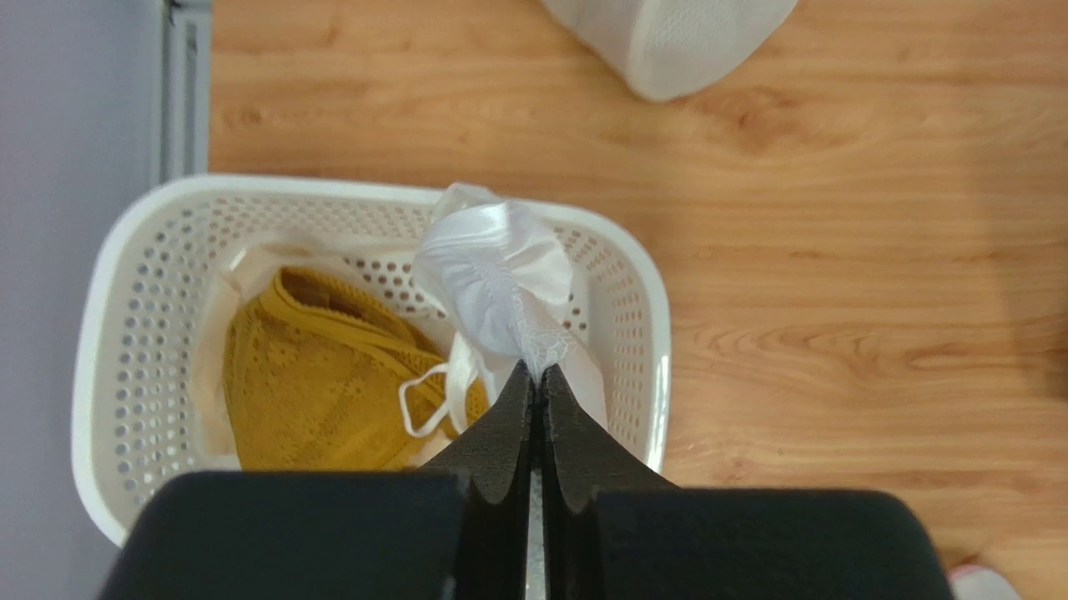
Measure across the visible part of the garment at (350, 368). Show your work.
Real size ≈ 12.9 cm
Edge pixels: (223, 368), (430, 368)
Apparent size = 430 - 223 = 207 px
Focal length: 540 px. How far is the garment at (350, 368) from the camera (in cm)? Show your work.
Depth = focal length · real size / apparent size = 540 · 12.9 / 207 = 33.7 cm
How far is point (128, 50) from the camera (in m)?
0.437
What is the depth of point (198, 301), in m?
0.395
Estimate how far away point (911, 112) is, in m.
0.430
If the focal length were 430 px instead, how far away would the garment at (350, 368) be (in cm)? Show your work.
Depth = focal length · real size / apparent size = 430 · 12.9 / 207 = 26.8 cm
